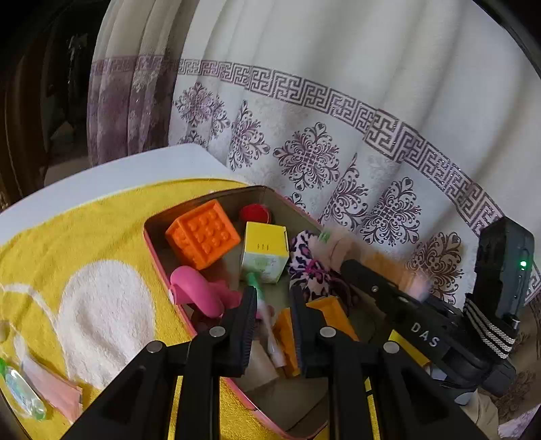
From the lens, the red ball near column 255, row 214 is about 27.2 centimeters away.
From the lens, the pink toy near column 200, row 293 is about 12.7 centimeters away.
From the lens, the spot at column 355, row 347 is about 6.5 centimeters away.
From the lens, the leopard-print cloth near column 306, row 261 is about 22.0 centimeters away.
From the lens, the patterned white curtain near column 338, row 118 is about 30.3 centimeters away.
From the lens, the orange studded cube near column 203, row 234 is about 19.1 centimeters away.
